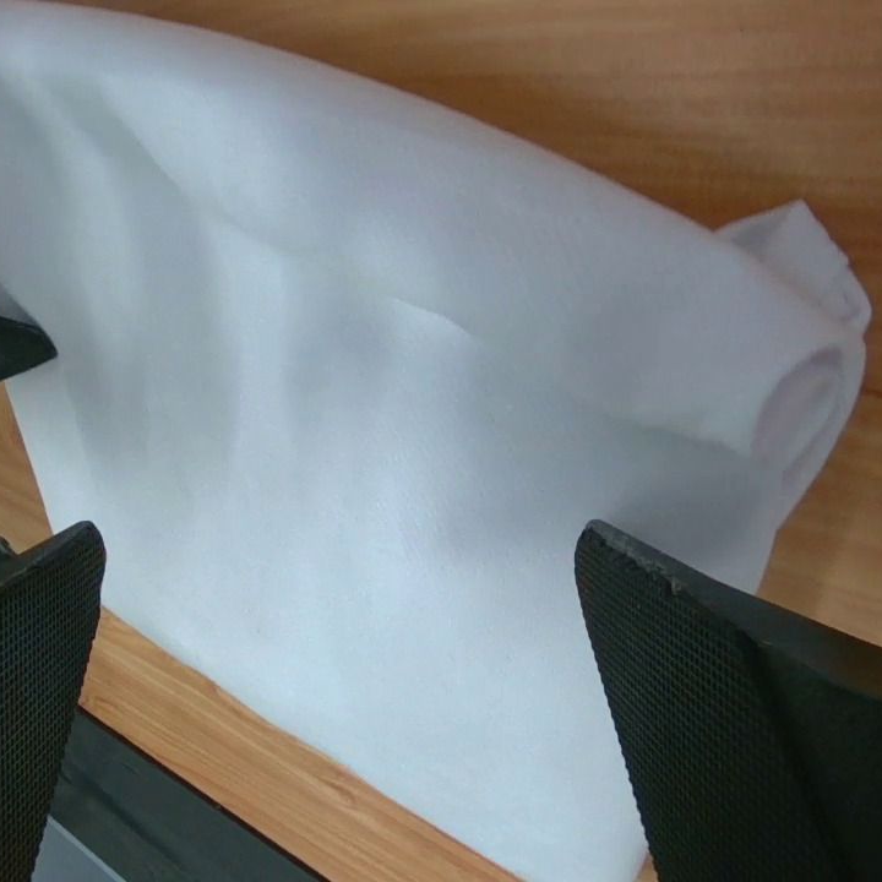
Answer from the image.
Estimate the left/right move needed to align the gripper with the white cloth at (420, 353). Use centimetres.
right 1.6 cm
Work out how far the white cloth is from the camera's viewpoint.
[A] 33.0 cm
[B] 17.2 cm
[B] 17.2 cm
